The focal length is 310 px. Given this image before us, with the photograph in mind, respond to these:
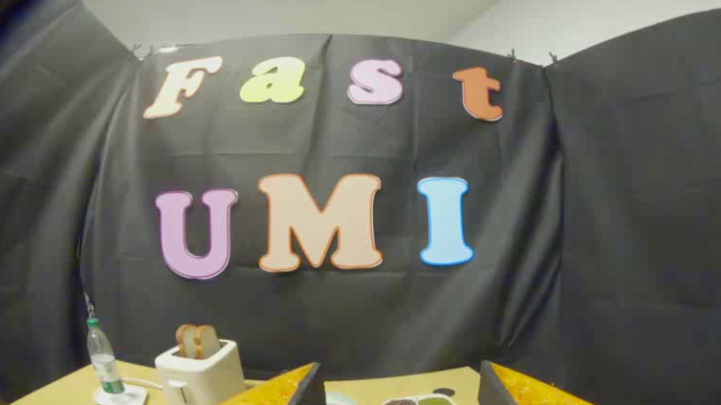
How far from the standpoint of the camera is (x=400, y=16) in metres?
1.89

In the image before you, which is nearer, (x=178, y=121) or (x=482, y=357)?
(x=482, y=357)

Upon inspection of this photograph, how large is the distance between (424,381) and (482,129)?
94.0cm

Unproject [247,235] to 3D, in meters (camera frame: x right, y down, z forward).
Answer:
(-0.337, 0.101, 0.883)

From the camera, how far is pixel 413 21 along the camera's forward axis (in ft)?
6.30

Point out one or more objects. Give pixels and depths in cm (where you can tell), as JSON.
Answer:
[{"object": "toaster", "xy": [200, 375], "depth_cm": 41.9}, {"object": "bottle", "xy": [103, 358]}]

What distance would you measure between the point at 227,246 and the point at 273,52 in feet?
2.71

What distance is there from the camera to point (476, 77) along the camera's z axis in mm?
1065

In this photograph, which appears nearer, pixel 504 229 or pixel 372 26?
pixel 504 229

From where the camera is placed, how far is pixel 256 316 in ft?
2.72

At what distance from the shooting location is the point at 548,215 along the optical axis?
0.89 meters

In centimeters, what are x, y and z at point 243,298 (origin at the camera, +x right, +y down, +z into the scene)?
(-35.5, 30.7, 83.8)

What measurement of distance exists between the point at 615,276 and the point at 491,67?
39.29 inches

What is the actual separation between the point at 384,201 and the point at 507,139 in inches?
19.93

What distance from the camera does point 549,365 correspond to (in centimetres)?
74.1

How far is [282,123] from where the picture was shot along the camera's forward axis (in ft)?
3.20

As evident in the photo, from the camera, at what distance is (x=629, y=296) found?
1.888 ft
